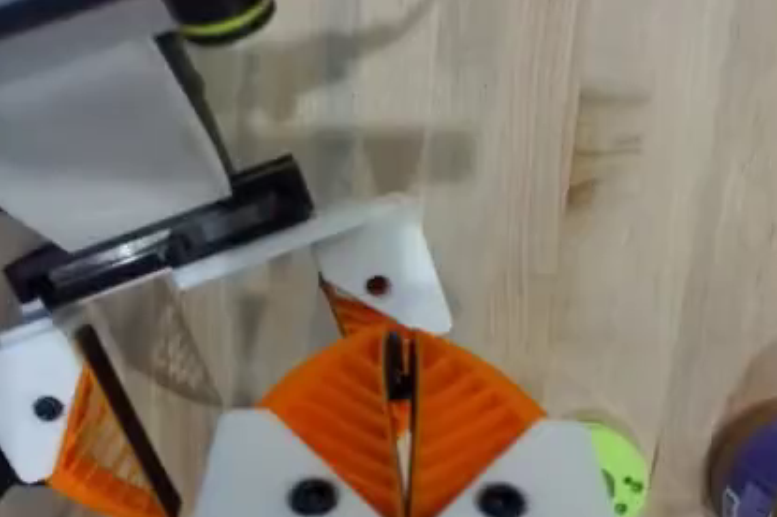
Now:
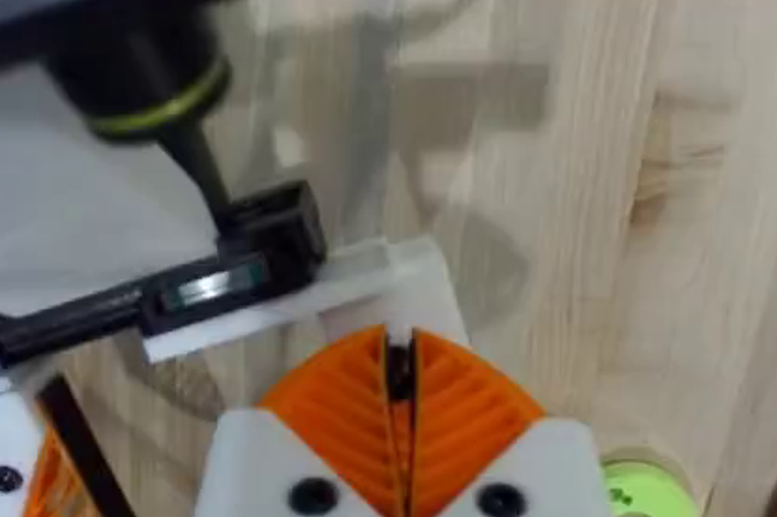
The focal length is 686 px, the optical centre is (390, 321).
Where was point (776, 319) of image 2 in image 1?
[699, 285]
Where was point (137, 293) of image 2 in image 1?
[167, 231]
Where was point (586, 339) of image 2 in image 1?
[537, 311]
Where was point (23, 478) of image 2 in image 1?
[63, 408]
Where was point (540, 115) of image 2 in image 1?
[483, 113]
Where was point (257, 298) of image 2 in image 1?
[268, 230]
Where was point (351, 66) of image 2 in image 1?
[317, 75]
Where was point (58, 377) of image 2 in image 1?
[88, 324]
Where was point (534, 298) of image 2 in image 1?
[489, 276]
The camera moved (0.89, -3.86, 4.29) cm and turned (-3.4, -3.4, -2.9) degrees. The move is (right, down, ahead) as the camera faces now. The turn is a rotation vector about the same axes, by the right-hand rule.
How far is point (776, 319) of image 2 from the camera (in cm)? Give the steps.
Same point in image 1: (699, 285)
Lens distortion: small
With the camera's turn undone = (699, 285) rotated by (3.4, 3.4, 2.9) degrees = (753, 260)
Disparity in y = 260 − 319 = -59 px
Pixels from centre = 260 − 321 = -61 px
Depth = (focal length × move down − pixels from centre × move ahead) ÷ disparity = (686 × (-3.86) − (-61) × 4.29) ÷ (-59) = (-2647.96 − (-261.69)) ÷ (-59) = -2386.27 ÷ (-59) = 40.4 cm
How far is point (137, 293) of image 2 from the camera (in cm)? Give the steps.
Same point in image 1: (167, 231)
Lens distortion: small
With the camera's turn undone = (167, 231) rotated by (3.4, 3.4, 2.9) degrees = (215, 181)
Disparity in y = 181 − 293 = -112 px
Pixels from centre = 181 − 321 = -140 px
Depth = (focal length × move down − pixels from centre × move ahead) ÷ disparity = (686 × (-3.86) − (-140) × 4.29) ÷ (-112) = (-2647.96 − (-600.6)) ÷ (-112) = -2047.36 ÷ (-112) = 18.3 cm
